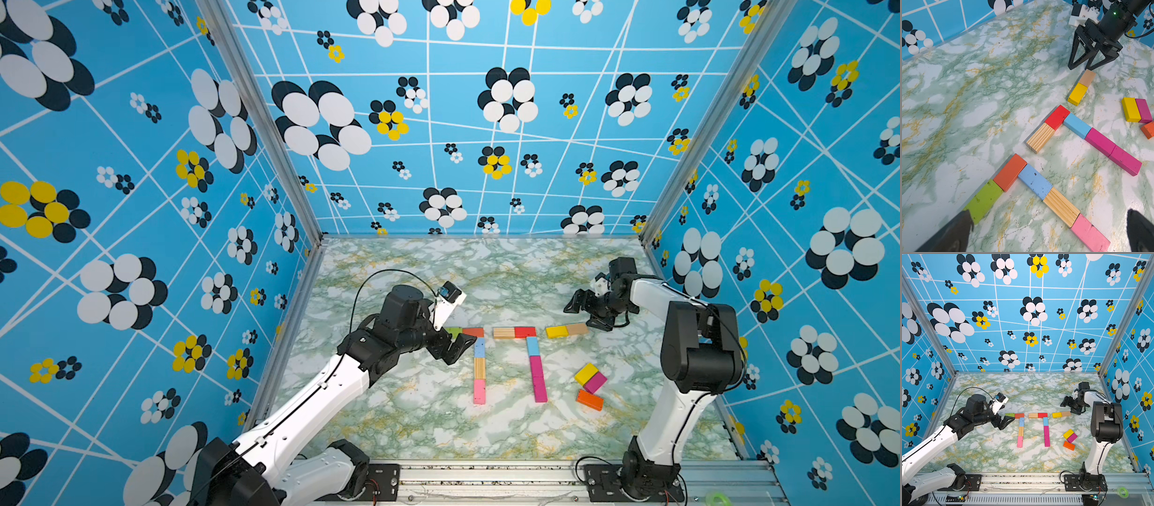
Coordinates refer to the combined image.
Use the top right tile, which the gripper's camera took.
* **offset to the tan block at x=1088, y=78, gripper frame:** Right: 4 in, up: 0 in and forward: 15 in
